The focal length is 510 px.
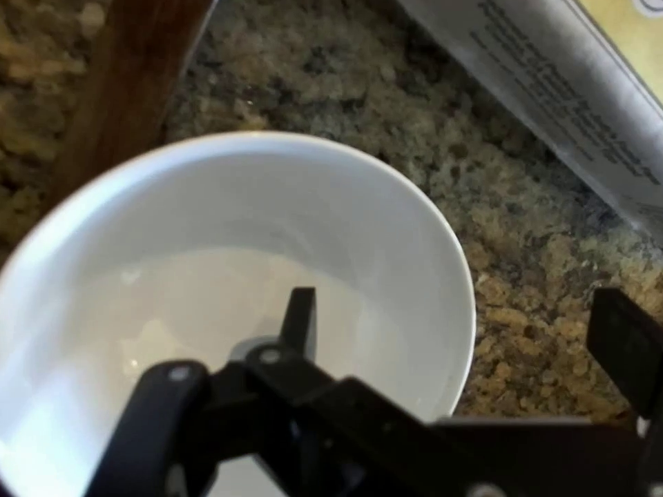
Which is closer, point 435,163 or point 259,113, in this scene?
point 259,113

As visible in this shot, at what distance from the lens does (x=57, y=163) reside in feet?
0.521

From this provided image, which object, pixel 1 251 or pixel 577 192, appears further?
pixel 577 192

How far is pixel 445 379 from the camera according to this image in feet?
0.556

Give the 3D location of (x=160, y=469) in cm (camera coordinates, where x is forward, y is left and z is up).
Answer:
(8.3, 2.7, -3.6)

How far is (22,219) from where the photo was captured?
6.46 inches

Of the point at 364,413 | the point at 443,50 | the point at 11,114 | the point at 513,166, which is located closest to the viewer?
the point at 364,413

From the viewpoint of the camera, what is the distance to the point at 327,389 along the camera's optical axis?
0.097 meters

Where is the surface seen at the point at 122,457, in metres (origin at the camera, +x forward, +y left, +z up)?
(0.086, 0.035, -0.035)

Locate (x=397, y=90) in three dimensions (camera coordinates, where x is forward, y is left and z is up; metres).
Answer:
(0.177, -0.023, 0.055)

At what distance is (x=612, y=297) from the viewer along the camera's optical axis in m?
0.142

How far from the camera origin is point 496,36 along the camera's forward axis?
0.125 metres

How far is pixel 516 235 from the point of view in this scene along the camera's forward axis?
0.216 metres

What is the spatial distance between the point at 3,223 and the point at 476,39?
0.497 feet

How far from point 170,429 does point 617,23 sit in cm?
12.9

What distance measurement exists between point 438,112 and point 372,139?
26mm

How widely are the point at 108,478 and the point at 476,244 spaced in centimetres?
16.7

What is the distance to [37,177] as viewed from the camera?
0.160 meters

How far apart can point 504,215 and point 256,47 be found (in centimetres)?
11.9

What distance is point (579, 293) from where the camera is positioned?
240mm

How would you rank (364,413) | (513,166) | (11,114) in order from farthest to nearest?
(513,166)
(11,114)
(364,413)

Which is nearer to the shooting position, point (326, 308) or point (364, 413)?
point (364, 413)

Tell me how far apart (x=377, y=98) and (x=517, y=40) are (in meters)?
0.062
